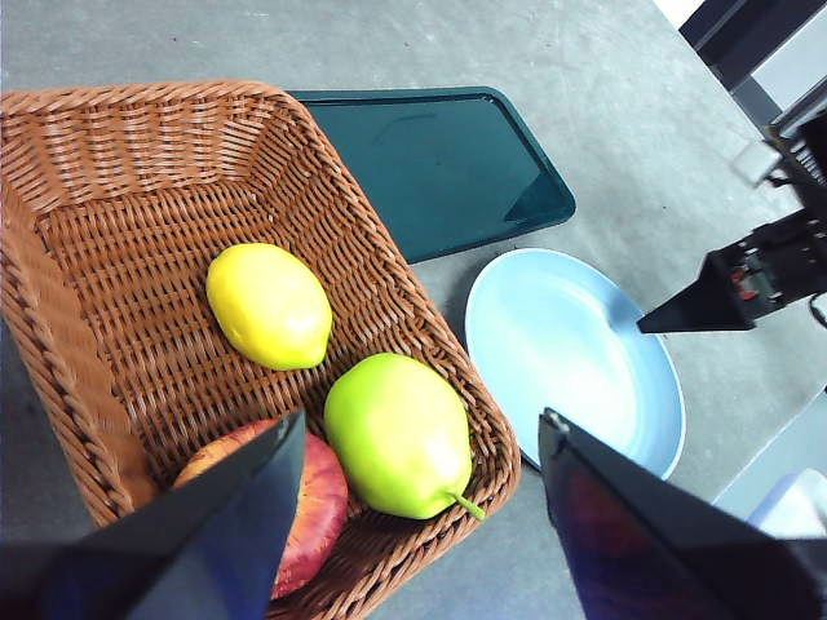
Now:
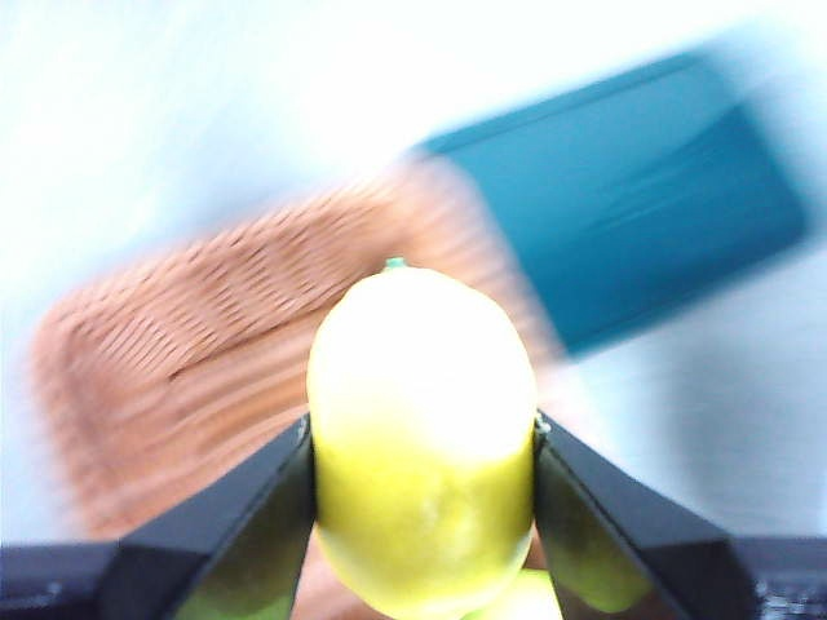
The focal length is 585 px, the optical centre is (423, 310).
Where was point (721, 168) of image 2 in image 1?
[492, 165]
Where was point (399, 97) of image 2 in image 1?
[261, 69]
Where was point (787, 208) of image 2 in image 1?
[534, 197]
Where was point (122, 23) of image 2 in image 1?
out of view
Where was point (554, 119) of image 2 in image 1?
[380, 110]
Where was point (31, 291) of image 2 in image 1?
out of view
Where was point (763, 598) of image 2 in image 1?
on the gripper
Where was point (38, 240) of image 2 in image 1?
out of view
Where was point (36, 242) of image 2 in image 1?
out of view
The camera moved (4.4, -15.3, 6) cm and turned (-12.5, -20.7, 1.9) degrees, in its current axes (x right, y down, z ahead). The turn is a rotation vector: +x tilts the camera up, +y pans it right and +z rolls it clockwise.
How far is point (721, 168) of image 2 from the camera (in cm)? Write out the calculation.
In image 1: (492, 165)
Lens distortion: small
Corrected for the turn = (492, 165) rotated by (12.5, 20.7, -1.9) degrees = (737, -17)
Shift in y = -17 - 168 = -185 px
Pixels from centre = -17 - 310 = -327 px
Depth = (focal length × move down - pixels from centre × move ahead) / shift = (585 × (-15.3) - (-327) × 6) / (-185) = (-8950.5 - (-1962)) / (-185) = -6988.5 / (-185) = 37.8 cm
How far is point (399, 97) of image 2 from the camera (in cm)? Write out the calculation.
In image 1: (261, 69)
Lens distortion: small
Corrected for the turn = (261, 69) rotated by (12.5, 20.7, -1.9) degrees = (460, -83)
Shift in y = -83 - 97 = -180 px
Pixels from centre = -83 - 310 = -393 px
Depth = (focal length × move down - pixels from centre × move ahead) / shift = (585 × (-15.3) - (-393) × 6) / (-180) = (-8950.5 - (-2358)) / (-180) = -6592.5 / (-180) = 36.6 cm
